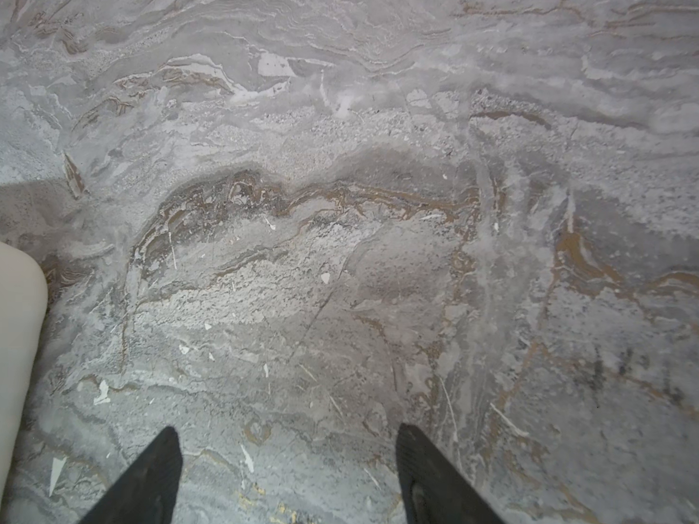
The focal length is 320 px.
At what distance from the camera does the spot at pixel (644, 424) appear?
around 154 millimetres
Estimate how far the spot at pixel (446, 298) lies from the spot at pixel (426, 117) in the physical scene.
around 105 millimetres
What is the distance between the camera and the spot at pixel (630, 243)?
around 176 millimetres
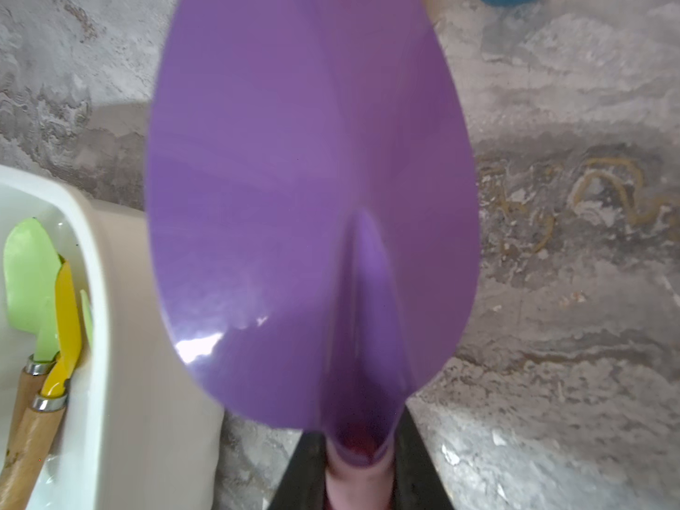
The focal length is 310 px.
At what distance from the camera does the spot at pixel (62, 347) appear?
around 228 millimetres
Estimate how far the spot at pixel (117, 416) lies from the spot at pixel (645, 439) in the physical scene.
around 164 millimetres
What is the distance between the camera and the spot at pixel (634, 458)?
around 91 millimetres
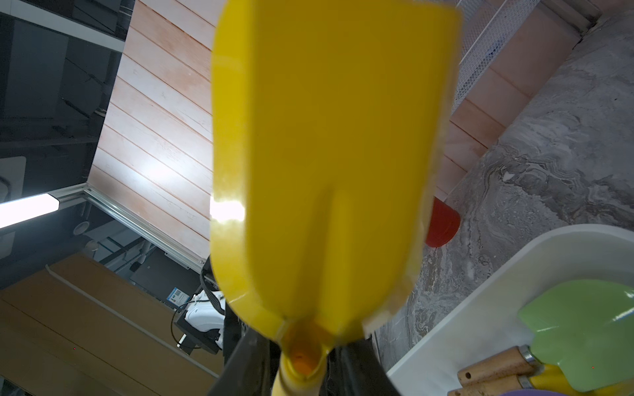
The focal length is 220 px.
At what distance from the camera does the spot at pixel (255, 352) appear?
around 70 millimetres
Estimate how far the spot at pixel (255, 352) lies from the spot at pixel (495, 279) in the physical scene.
around 296 millimetres
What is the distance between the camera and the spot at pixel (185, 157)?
around 668 millimetres
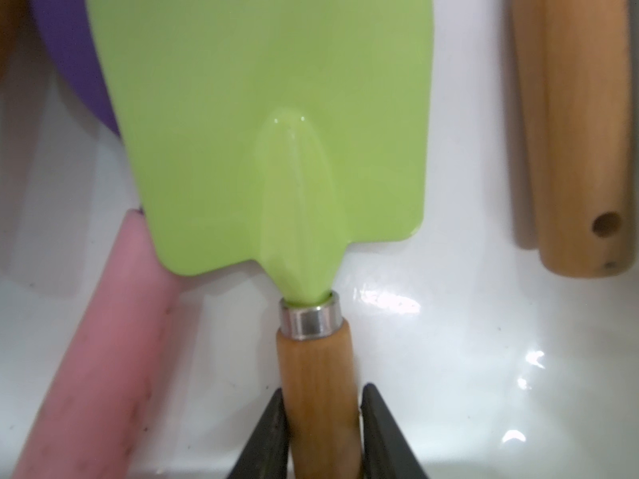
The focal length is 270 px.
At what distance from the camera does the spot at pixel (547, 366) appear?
around 99 millimetres
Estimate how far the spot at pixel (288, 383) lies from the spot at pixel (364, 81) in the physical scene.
around 77 millimetres
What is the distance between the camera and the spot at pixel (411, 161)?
around 74 millimetres
